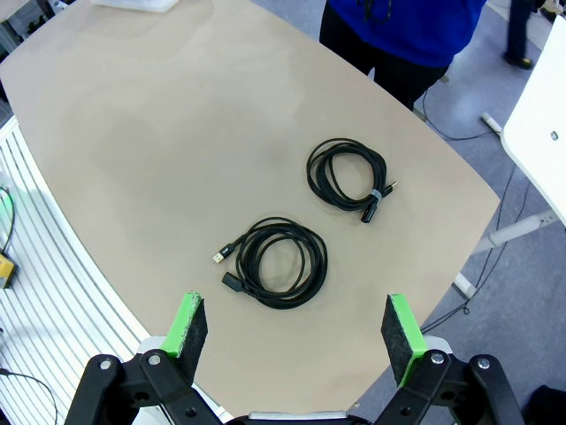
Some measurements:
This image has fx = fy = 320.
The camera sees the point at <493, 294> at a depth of 133 cm.
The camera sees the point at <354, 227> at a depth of 50 cm.
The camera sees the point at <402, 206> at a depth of 51 cm.
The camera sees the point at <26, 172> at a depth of 65 cm.
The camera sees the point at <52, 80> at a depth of 56 cm.
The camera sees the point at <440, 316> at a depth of 130 cm.
